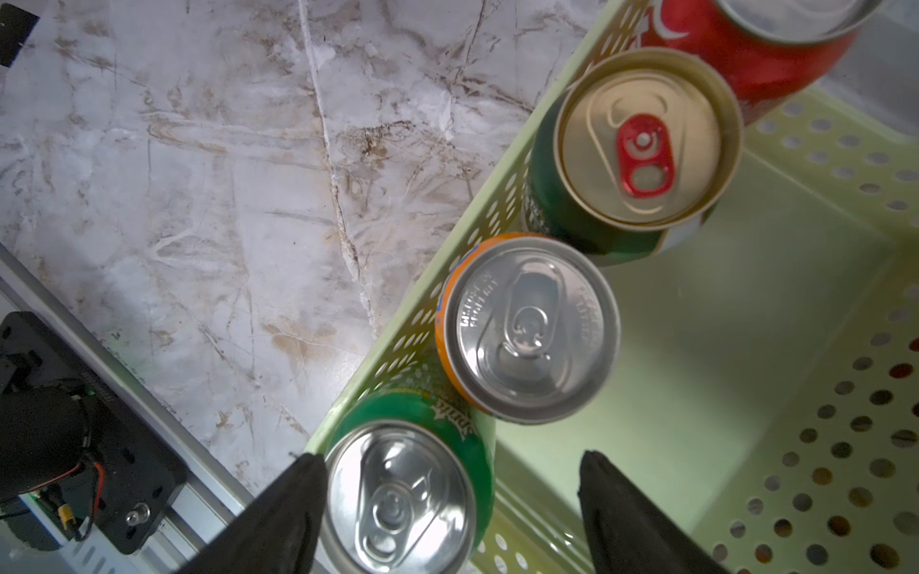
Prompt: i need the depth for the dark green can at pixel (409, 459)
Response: Close to 4.2 in.

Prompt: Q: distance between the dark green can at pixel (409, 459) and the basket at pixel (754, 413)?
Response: Around 8.4 in.

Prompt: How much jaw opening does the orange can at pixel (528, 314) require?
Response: Probably around 2.2 in.

